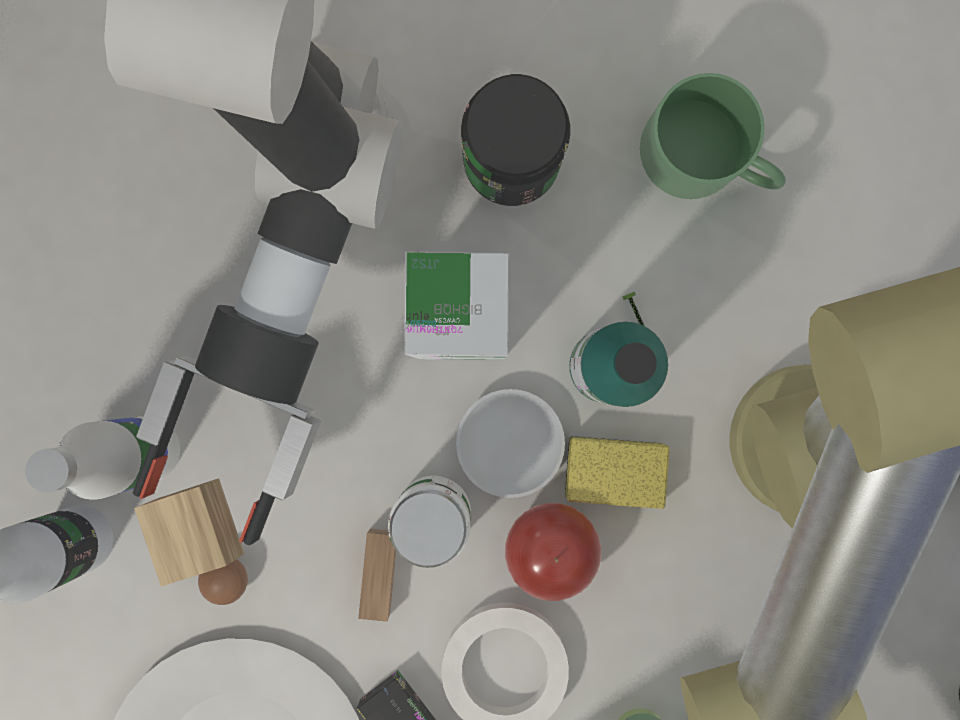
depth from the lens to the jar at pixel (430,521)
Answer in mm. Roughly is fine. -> 885 millimetres
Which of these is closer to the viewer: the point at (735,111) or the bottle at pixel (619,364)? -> the bottle at pixel (619,364)
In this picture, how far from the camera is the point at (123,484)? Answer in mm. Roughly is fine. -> 863 millimetres
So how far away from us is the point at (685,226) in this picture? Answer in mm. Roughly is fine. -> 1005 millimetres
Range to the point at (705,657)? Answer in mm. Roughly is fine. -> 998 millimetres
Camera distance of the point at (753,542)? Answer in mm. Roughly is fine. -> 1000 millimetres
